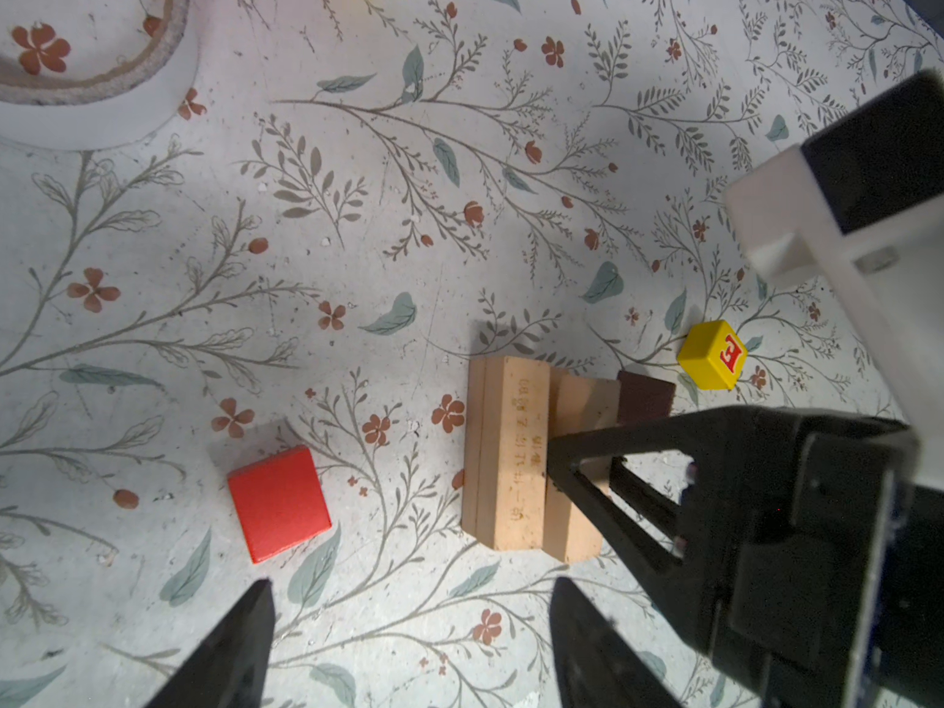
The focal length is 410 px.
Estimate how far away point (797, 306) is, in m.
0.312
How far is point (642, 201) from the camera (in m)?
0.254
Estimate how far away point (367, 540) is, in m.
0.176
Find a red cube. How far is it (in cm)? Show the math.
Location: (279, 503)
Edge pixels: (266, 459), (294, 546)
Apparent size = sqrt((294 - 266)**2 + (546 - 459)**2) = 91 px
True size ~ 3.2 cm
Depth = focal length * true size / apparent size = 410 * 3.2 / 91 = 14.4 cm
